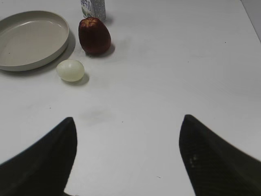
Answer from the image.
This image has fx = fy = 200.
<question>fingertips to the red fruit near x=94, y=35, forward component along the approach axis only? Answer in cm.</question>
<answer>32.0 centimetres in the pointing direction.</answer>
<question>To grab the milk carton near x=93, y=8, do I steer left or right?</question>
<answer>I'd say left.</answer>
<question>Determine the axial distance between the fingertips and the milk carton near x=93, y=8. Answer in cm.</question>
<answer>42.7 centimetres or so.</answer>
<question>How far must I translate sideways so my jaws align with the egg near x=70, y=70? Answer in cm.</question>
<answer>About 10.6 centimetres left.</answer>
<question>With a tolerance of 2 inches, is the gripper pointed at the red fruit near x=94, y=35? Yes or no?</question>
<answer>no</answer>
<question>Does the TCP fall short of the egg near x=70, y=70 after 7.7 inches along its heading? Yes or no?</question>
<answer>yes</answer>
